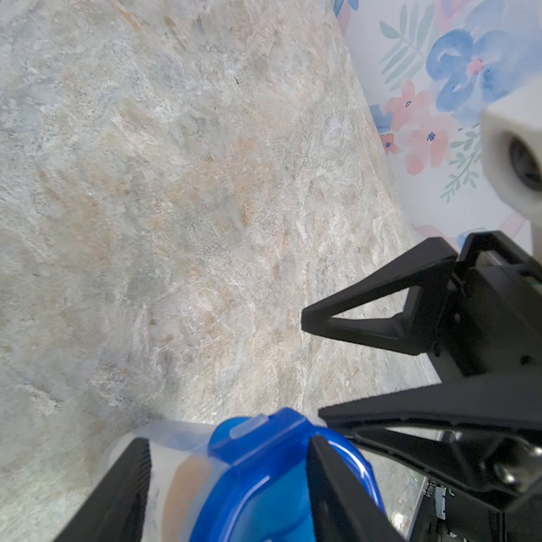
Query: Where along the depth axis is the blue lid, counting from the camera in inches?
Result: 3.6 in
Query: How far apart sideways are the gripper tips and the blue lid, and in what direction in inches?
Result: 0.3 in to the right
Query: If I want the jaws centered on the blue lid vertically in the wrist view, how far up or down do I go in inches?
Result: 0.4 in down
